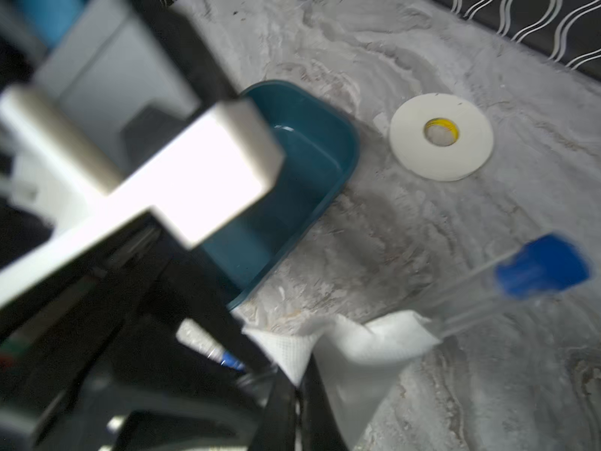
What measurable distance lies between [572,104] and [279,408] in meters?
0.478

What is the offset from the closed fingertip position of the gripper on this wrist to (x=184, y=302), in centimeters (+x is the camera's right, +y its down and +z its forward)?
(-4.7, -2.1, 0.5)

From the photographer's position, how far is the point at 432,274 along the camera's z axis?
275 millimetres

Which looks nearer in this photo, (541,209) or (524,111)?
(541,209)

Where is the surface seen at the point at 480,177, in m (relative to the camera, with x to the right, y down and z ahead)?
(0.219, -0.054, 0.304)

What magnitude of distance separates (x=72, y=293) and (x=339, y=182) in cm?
21.2

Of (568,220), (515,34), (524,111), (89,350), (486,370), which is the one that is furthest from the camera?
(515,34)

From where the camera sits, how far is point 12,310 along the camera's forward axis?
0.064 metres

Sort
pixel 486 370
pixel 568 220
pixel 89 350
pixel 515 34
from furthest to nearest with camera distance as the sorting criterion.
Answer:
pixel 515 34
pixel 568 220
pixel 486 370
pixel 89 350

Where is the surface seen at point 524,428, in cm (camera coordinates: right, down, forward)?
(19.9, 16.8, 22.7)

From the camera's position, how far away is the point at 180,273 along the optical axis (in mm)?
103

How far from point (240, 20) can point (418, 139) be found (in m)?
0.367

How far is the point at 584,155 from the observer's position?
0.300m

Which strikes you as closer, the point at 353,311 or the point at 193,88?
the point at 193,88

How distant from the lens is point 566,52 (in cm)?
35.4

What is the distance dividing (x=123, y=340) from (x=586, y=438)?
36.2cm

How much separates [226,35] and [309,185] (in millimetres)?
311

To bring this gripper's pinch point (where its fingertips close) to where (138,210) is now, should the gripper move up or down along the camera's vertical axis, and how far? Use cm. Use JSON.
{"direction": "up", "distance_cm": 5.2}

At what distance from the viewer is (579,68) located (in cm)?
35.4

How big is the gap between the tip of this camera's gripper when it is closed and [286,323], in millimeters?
186

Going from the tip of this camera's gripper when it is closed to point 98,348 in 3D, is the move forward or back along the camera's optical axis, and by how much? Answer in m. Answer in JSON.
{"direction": "back", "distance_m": 0.023}

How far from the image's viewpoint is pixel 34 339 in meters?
0.066

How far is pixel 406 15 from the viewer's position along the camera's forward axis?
403 millimetres

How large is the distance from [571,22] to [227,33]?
0.502 metres

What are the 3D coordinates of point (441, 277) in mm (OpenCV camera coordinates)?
(152, 53, 273)

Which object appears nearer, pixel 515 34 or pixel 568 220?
pixel 568 220

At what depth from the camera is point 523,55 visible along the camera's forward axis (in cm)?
35.4
